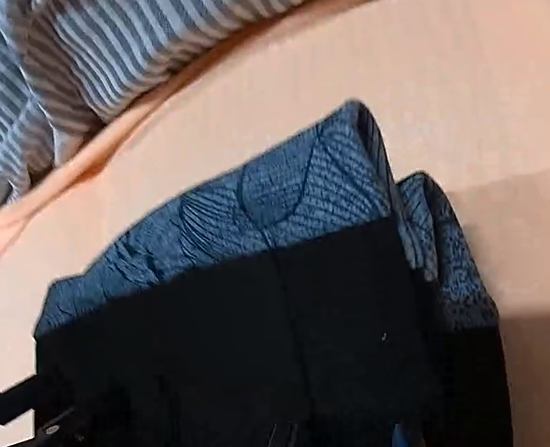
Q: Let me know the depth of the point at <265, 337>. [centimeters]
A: 13.2 centimeters from the camera.
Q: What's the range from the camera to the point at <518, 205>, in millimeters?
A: I'd say 177 millimeters.
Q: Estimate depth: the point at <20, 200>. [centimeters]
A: The depth is 46.3 centimeters.
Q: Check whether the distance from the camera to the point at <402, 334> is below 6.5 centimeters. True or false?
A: false
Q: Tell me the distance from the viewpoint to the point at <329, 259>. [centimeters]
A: Close to 12.4 centimeters.
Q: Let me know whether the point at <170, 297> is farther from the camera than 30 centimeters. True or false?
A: false
